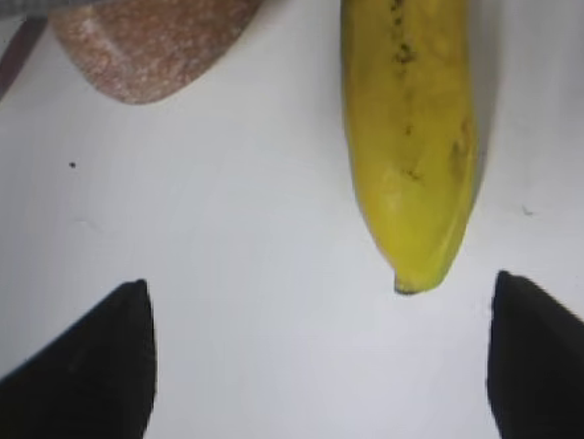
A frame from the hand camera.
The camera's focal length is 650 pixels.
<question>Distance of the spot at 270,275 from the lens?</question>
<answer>~10.1 in</answer>
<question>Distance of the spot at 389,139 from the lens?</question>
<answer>~7.3 in</answer>
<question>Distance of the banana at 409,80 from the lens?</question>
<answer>~7.0 in</answer>
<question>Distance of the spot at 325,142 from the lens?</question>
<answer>~9.3 in</answer>
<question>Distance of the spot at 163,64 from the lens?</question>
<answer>~7.9 in</answer>
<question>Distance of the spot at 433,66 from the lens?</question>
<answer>~7.0 in</answer>
